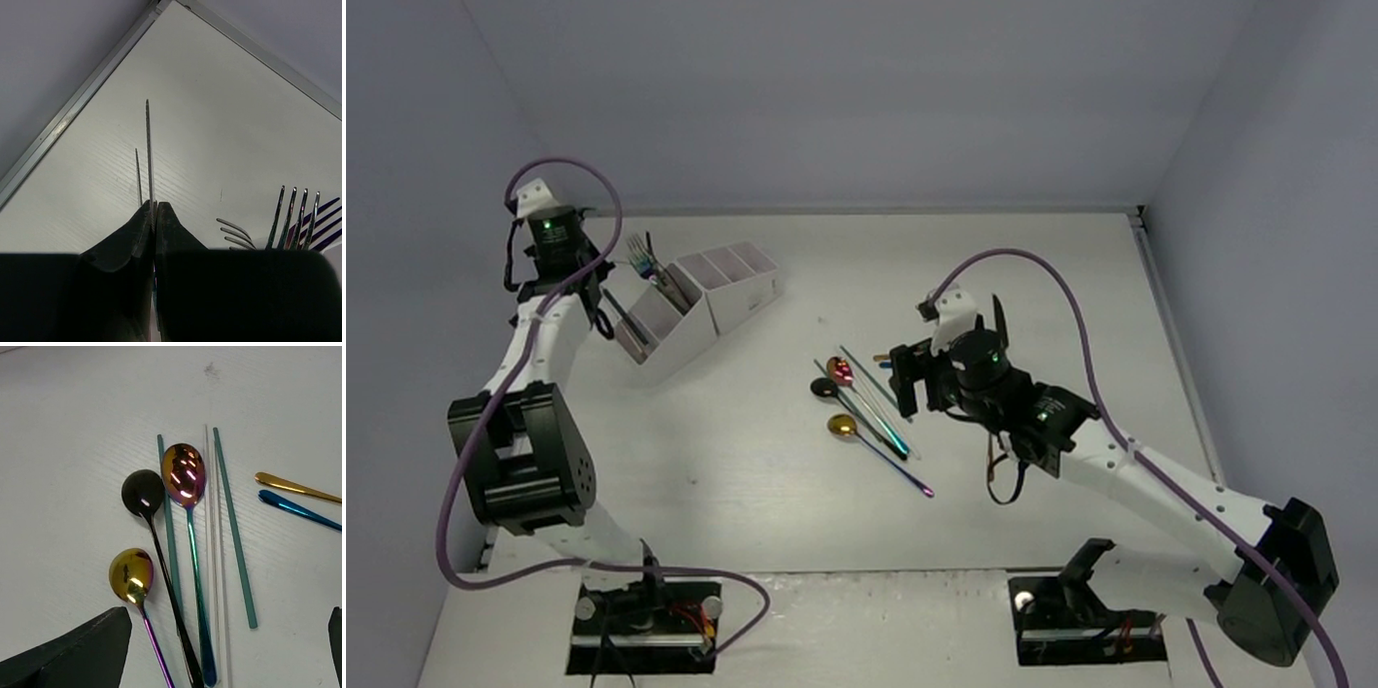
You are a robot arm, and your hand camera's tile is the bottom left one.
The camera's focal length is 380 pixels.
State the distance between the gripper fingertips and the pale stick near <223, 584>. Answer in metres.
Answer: 0.174 m
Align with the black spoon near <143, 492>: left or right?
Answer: Left
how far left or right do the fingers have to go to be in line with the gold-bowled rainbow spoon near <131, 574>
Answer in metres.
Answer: 0.079 m left
